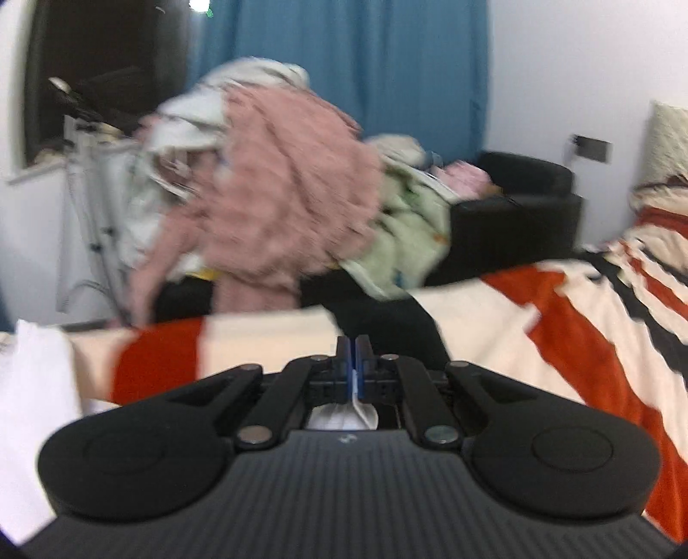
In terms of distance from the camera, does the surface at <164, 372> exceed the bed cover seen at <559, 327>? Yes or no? no
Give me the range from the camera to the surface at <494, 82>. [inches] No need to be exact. 54 in
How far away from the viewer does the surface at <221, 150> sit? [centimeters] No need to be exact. 75 cm
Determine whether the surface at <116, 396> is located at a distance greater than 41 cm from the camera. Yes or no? no
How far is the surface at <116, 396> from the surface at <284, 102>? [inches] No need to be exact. 31 in
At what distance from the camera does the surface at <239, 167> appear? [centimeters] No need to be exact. 68 cm
